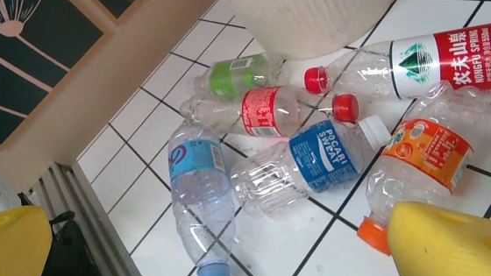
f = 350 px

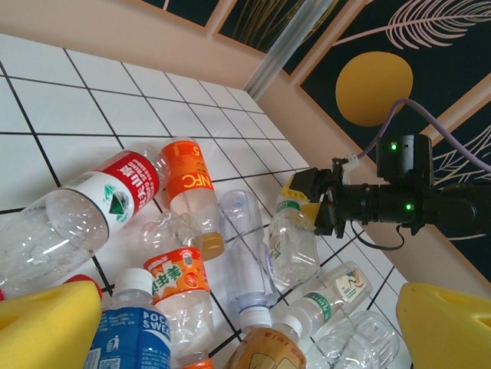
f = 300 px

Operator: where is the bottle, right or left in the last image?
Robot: Left
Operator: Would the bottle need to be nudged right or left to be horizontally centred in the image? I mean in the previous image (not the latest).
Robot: Left
